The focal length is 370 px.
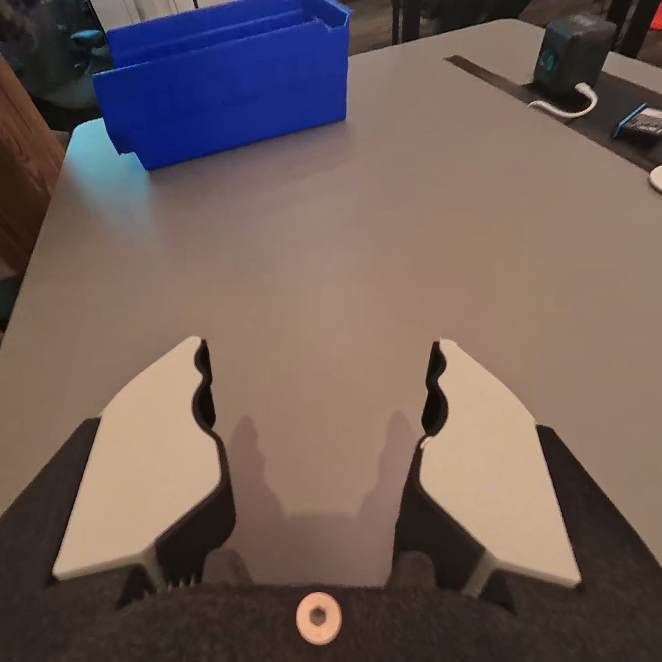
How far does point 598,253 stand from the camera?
0.290 meters

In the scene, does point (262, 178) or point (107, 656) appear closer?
point (107, 656)

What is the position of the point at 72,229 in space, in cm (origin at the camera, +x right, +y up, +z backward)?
(-28.2, 10.7, -40.2)

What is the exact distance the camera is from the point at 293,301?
29.2 cm

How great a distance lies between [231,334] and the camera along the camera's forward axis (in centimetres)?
27.5

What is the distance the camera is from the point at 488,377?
0.344ft

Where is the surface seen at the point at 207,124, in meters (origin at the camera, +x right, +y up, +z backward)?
(-0.149, 0.243, -0.460)

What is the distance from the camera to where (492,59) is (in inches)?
22.81

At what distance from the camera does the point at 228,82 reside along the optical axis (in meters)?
0.436

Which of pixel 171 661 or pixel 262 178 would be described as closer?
pixel 171 661

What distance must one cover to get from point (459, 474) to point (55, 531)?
7.5cm

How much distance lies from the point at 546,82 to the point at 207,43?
464 mm

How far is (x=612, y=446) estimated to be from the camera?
0.192 metres

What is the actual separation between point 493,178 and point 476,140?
0.256 ft

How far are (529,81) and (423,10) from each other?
84.49 inches

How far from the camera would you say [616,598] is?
53 mm

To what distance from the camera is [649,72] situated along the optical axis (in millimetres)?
488

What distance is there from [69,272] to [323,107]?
1.162 feet

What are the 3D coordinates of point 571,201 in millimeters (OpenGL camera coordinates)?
(208, 109, -336)

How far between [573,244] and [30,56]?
259.9 centimetres
